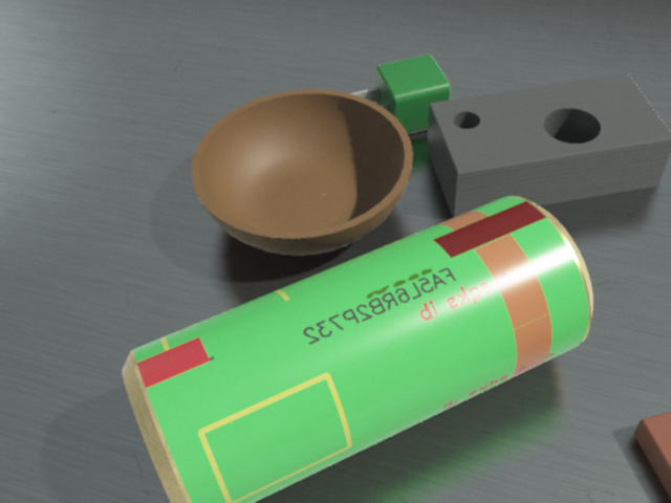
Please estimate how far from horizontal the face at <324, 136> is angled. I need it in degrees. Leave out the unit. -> 49
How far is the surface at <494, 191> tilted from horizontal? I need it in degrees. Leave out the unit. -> 90
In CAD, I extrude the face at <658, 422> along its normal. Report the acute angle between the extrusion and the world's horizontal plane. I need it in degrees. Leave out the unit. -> 89
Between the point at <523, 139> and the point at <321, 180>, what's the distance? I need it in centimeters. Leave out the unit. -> 8.3
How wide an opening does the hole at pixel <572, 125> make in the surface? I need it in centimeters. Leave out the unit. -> 2.2
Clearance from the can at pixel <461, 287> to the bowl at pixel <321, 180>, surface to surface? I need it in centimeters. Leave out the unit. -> 2.0
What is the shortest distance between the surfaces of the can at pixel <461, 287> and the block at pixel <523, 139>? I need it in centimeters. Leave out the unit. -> 2.7
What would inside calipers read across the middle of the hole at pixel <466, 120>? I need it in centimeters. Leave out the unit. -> 1.1
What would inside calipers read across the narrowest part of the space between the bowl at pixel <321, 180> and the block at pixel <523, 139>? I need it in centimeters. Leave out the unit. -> 1.4
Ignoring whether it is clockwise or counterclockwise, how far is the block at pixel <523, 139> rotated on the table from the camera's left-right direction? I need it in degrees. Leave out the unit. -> 9
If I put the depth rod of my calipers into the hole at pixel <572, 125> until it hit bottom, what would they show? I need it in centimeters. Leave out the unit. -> 1.6
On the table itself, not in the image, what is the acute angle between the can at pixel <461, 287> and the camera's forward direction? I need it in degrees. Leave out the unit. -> 68
